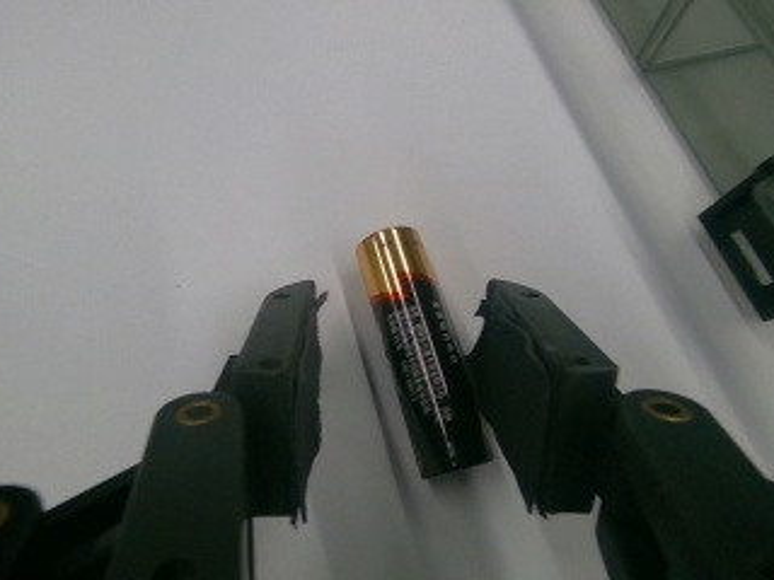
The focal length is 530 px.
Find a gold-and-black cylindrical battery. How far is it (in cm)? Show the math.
Position in the image: (419, 341)
Edges: (388, 231), (457, 467)
Size in the image = √((457 - 388)² + (467 - 231)²) = 246 px
Actual size ≈ 4.9 cm
Depth = focal length × actual size / size in the image = 530 × 4.9 / 246 = 10.6 cm
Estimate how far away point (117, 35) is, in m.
0.147
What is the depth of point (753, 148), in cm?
11.1
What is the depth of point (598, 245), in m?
0.123
